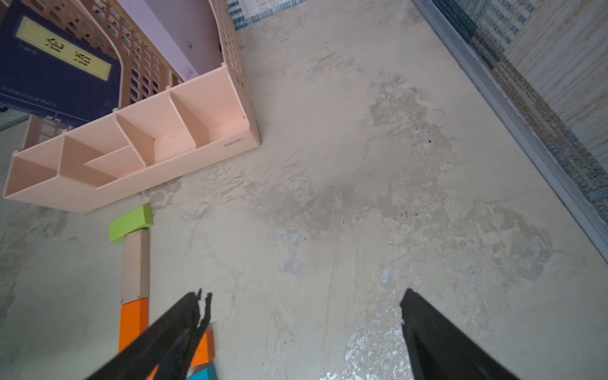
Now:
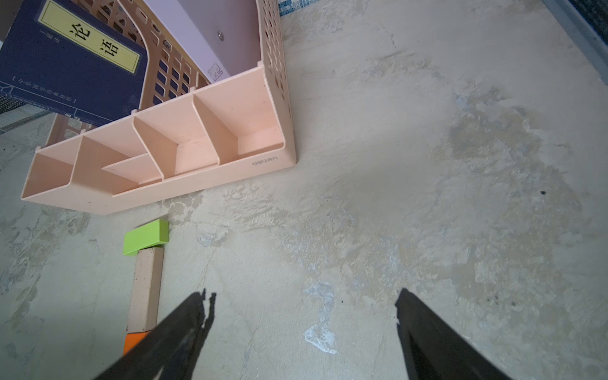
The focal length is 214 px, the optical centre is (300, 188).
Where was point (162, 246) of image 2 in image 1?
[148, 228]
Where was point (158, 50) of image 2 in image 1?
[129, 60]
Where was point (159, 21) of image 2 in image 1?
[141, 31]
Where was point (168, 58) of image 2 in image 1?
[138, 67]
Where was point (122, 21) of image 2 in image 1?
[87, 35]
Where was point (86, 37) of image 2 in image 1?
[60, 49]
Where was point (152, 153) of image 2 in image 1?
[134, 145]
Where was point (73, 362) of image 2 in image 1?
[66, 347]
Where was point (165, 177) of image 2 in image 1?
[147, 165]
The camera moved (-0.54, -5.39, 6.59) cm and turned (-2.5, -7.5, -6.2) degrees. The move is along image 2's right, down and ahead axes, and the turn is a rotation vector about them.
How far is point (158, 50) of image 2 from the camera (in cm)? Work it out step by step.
Match in image 1: (129, 60)
Lens distortion: small, but non-square pixels can throw off triangulation
Estimated depth ≈ 30.3 cm
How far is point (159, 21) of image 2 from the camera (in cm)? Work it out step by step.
Match in image 1: (141, 31)
Lens distortion: small, but non-square pixels can throw off triangulation
Estimated depth ≈ 17.3 cm
